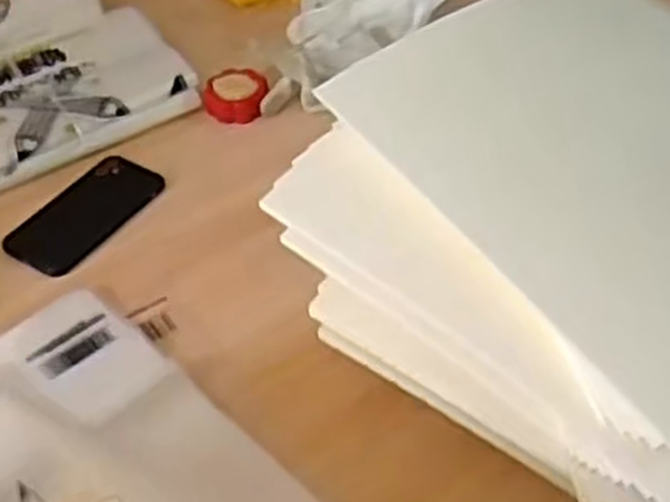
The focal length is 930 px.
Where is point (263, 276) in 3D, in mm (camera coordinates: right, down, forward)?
(-60, 22, 784)

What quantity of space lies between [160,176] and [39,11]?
0.27 metres

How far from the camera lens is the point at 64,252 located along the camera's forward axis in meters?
0.83

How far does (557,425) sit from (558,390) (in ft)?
0.08

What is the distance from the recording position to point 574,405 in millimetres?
483

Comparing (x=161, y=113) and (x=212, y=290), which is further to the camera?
(x=161, y=113)

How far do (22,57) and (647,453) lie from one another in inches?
30.36

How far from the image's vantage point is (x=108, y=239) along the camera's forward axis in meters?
0.84

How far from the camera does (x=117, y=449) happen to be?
0.55m

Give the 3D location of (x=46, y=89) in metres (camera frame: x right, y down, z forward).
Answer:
(-0.286, -0.160, 0.941)

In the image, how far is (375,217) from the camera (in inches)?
22.12

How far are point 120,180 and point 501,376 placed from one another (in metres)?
0.49

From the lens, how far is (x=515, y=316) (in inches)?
19.65

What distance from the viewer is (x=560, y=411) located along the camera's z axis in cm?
49.4

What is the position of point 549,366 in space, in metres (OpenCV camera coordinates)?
(0.114, 0.062, 0.489)

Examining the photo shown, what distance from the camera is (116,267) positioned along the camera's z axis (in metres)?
0.81

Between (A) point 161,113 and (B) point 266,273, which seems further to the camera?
(A) point 161,113

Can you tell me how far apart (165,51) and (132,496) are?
60.1cm

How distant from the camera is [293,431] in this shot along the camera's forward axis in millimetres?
713

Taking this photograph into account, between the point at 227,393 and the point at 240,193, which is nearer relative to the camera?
the point at 227,393

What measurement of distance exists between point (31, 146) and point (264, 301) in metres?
0.30
